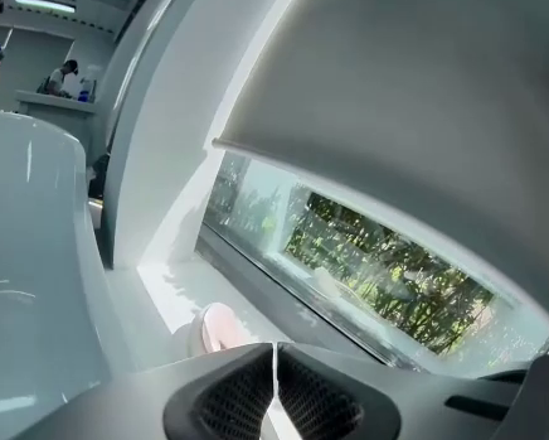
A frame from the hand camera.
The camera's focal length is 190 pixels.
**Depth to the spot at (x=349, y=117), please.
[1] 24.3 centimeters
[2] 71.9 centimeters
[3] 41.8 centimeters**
1

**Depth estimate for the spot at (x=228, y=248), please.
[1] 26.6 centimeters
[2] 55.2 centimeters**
2

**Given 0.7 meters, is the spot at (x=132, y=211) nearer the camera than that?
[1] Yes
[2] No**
1

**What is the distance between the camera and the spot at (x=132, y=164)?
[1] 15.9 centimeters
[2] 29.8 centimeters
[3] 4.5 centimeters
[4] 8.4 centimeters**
2

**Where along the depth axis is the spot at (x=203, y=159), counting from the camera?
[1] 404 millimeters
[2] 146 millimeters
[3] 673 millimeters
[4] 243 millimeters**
1

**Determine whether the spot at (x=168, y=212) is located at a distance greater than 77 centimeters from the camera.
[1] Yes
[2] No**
2

